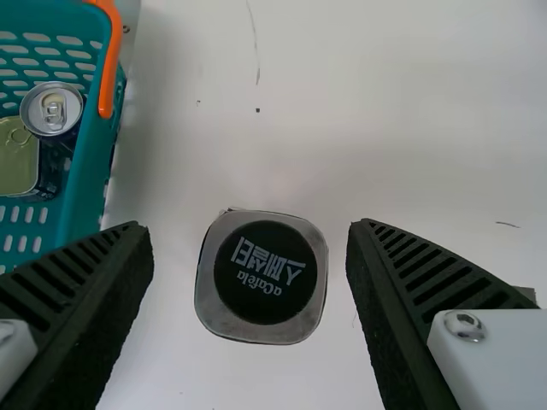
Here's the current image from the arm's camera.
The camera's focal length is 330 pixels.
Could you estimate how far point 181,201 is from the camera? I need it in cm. 29.8 cm
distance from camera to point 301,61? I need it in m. 0.341 m
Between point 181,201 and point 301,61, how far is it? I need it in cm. 18.5 cm
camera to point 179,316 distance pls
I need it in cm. 27.4 cm
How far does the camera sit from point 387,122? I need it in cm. 32.9 cm
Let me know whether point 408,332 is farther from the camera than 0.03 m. Yes
